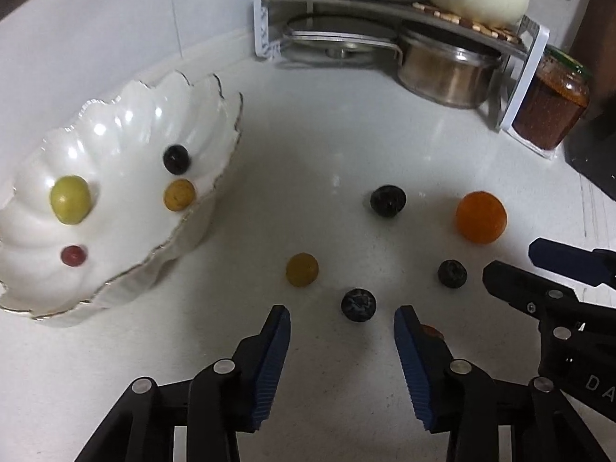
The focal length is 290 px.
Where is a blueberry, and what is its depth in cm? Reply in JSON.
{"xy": [359, 304], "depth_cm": 18.0}
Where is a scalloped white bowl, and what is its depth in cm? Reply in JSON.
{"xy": [116, 142], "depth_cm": 24.7}
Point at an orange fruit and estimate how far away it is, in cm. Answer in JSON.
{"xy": [479, 217], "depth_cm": 21.2}
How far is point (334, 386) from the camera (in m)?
0.161
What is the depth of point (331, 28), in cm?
44.9
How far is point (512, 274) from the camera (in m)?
0.123
